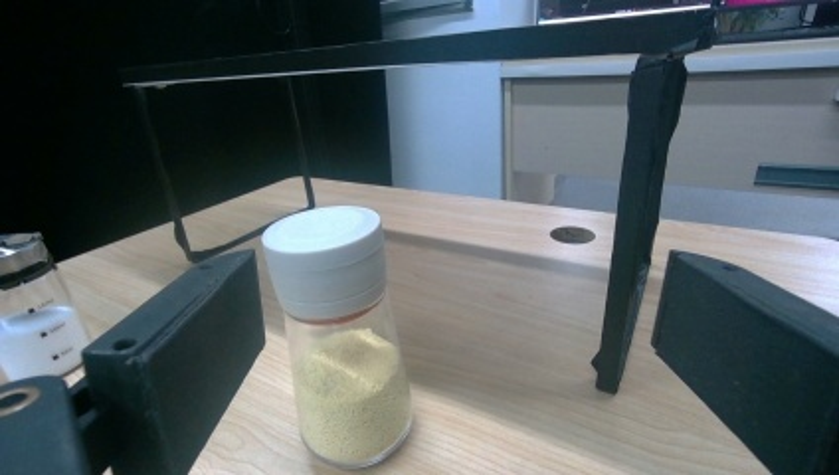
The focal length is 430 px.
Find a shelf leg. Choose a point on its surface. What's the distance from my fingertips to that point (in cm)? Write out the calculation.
Where the fingertips would meet: pixel (452, 262), depth ≈ 11.2 cm
Shelf leg: pixel (632, 218), depth ≈ 26.1 cm
Ahead = object depth - fingertip depth = 26.1 - 11.2 = 14.9 cm
Right of the fingertips ≈ 12.1 cm
Down from the fingertips ≈ -1.8 cm
Distance = √(ahead² + right² + down²) = √(14.9² + 12.1² + (-1.8)²) = 19.3 cm
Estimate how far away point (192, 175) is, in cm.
142.4
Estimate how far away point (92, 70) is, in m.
1.184
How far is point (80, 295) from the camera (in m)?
0.523
